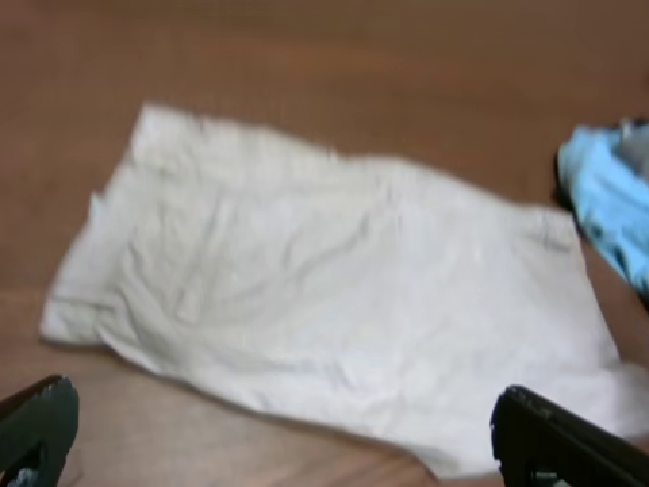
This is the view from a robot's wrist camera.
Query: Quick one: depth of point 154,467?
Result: 29.0 centimeters
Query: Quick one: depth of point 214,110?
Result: 47.3 centimeters
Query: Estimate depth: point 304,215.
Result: 41.7 centimeters
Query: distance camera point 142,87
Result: 45.3 centimeters
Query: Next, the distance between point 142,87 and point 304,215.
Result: 22.7 centimeters
